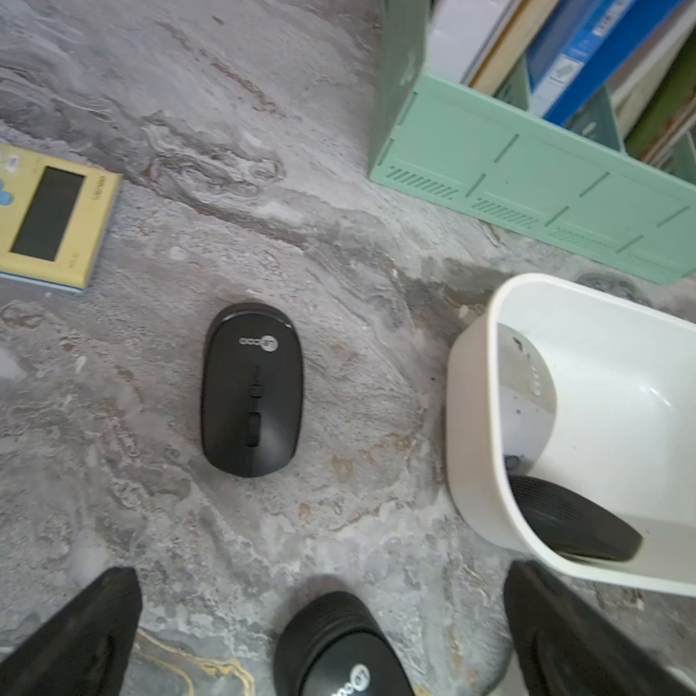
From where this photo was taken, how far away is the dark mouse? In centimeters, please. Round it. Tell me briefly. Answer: Looks like 21 cm.
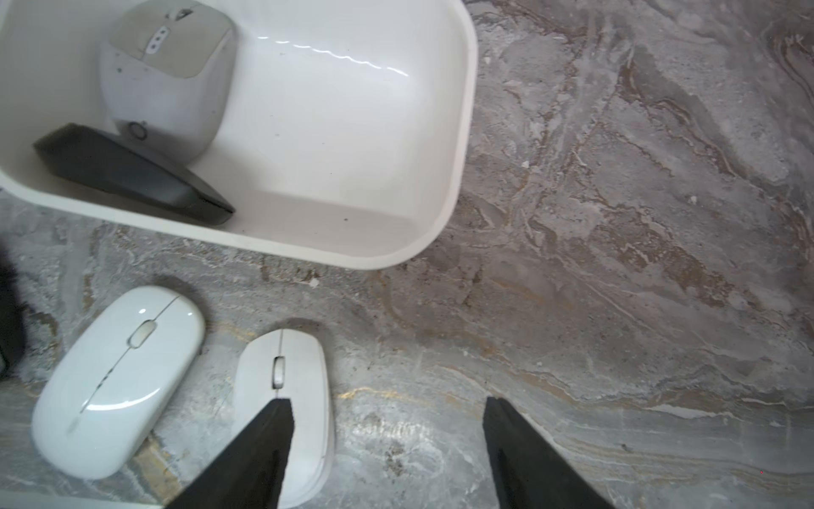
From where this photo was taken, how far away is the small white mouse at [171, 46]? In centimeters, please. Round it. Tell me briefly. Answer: Looks like 18 cm.
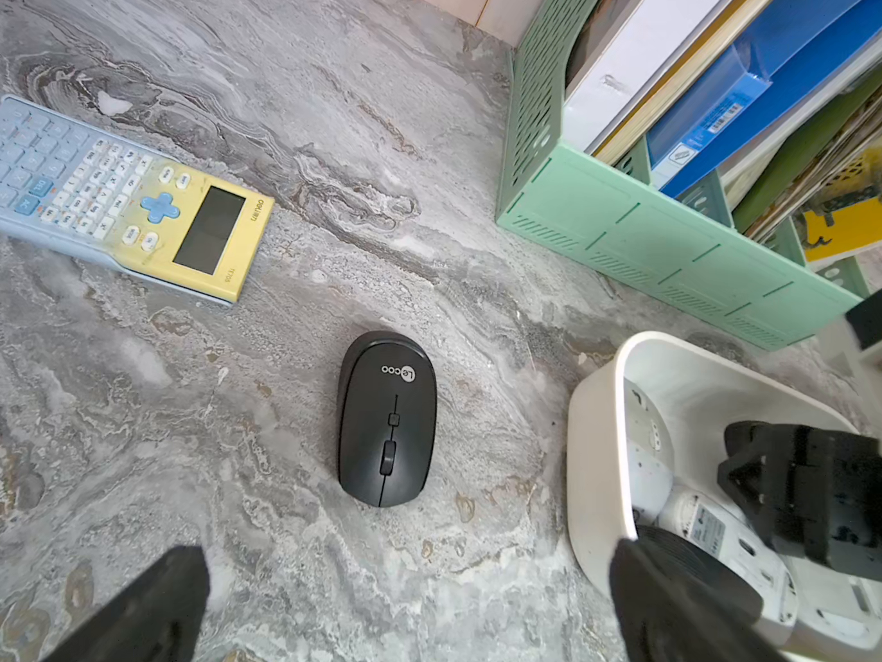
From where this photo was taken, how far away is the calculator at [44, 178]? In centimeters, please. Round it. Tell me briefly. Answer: Looks like 24 cm.
